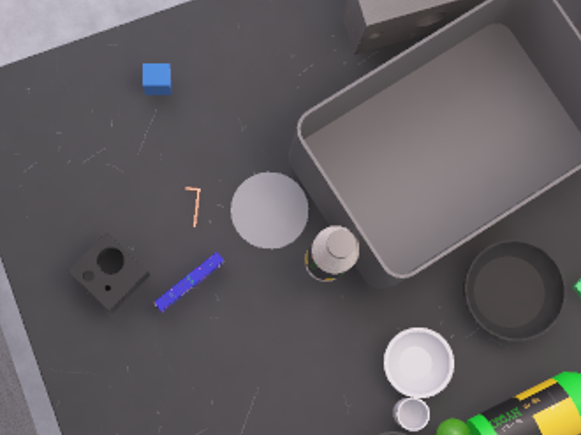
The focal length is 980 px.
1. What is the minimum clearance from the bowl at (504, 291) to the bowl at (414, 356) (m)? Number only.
0.042
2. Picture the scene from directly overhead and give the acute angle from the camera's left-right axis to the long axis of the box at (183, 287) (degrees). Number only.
40
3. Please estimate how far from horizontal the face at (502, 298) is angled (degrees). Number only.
0
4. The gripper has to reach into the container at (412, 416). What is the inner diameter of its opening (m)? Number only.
0.034
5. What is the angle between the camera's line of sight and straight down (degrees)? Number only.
10
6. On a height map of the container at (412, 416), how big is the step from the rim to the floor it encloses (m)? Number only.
0.028
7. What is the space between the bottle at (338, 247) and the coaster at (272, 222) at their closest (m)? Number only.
0.018
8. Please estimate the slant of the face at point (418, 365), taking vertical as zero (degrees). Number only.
90
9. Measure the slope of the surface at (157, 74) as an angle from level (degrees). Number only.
1
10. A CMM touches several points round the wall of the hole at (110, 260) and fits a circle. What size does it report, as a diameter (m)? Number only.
0.032
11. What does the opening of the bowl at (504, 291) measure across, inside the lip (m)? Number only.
0.115
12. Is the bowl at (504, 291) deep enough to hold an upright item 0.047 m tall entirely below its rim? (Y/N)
N
